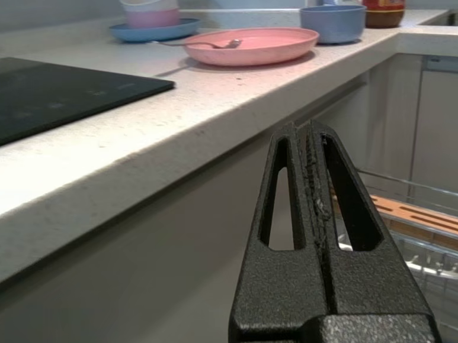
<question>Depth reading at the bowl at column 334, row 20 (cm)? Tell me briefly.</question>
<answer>61.6 centimetres.</answer>
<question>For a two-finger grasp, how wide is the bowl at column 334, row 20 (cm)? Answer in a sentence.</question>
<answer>I'd estimate 5.8 centimetres.</answer>
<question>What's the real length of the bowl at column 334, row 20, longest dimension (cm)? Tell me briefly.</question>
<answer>Roughly 10.8 centimetres at its longest.</answer>
